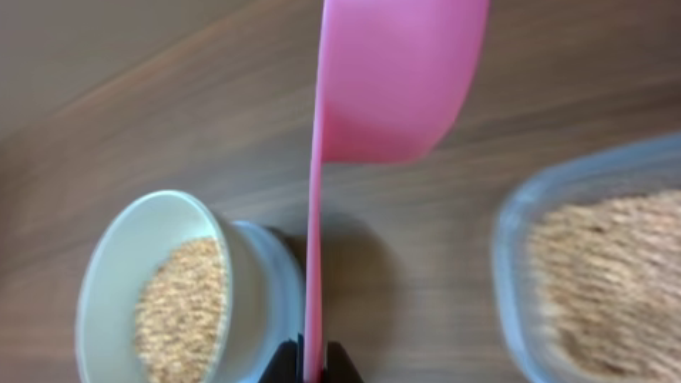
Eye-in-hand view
<question>How much more must the gripper move forward for its fingers to be level with the bowl located at <167, 218>? [inches] Digits only.</question>
<answer>10.3</answer>
<question>does the gripper need to shift left to line up with the bowl located at <167, 218>
Write 1 for yes and 0 for no.</question>
<answer>1</answer>
